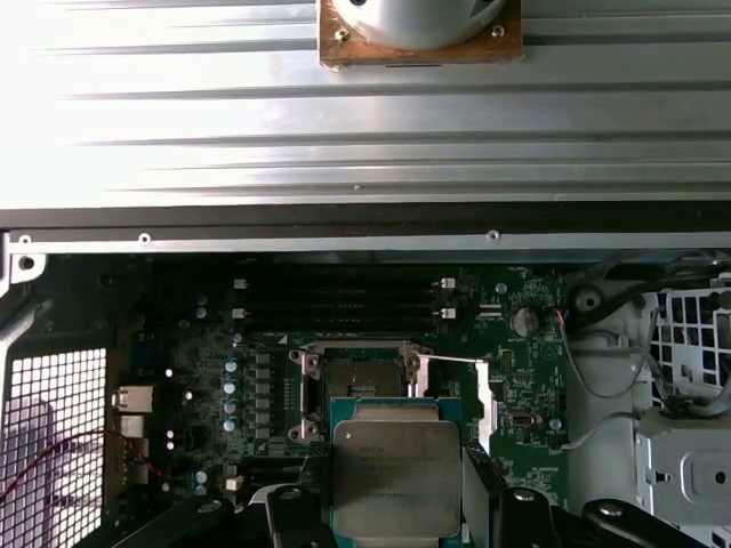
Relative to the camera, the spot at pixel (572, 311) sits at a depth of 33.3 centimeters.
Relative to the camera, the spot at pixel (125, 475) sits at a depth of 30.6 centimeters.
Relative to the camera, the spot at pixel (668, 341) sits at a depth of 29.9 centimeters.
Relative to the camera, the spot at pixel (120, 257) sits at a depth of 25.4 centimeters.
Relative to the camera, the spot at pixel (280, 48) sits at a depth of 36.1 centimeters.
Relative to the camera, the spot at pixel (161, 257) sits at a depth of 29.0 centimeters.
